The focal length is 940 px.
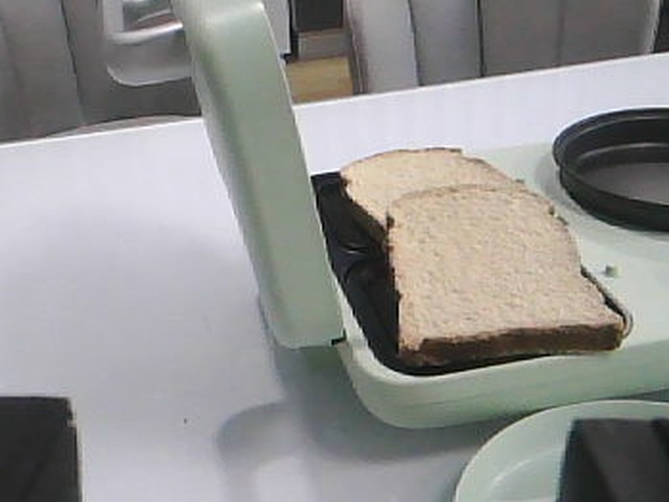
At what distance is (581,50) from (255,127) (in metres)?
1.17

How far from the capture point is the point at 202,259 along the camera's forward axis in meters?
0.68

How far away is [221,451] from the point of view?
19.64 inches

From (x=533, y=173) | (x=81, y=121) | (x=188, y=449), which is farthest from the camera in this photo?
(x=81, y=121)

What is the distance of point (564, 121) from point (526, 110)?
0.05 metres

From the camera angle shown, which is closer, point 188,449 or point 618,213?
point 188,449

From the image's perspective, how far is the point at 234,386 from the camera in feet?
1.80

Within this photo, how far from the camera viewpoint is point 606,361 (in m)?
0.47

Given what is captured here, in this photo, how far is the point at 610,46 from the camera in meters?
1.42

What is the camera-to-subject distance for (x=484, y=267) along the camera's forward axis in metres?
0.49

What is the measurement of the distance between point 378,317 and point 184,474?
130mm

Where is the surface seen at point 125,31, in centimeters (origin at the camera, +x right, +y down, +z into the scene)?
(-9.2, -9.7, 41.6)

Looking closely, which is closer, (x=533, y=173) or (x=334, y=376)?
(x=334, y=376)

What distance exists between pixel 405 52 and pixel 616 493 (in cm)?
135.3

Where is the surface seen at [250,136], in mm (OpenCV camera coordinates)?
(-34, -46, 374)

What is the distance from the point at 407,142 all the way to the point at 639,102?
9.56 inches

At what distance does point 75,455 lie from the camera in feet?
0.34

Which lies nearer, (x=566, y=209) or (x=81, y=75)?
(x=566, y=209)

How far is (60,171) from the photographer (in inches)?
33.02

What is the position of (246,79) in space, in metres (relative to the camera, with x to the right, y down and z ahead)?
(-0.034, -0.067, 0.366)

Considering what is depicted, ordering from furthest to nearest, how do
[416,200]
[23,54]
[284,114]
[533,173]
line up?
[23,54] > [533,173] > [416,200] > [284,114]

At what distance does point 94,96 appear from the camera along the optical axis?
175.8 centimetres

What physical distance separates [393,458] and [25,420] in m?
0.40
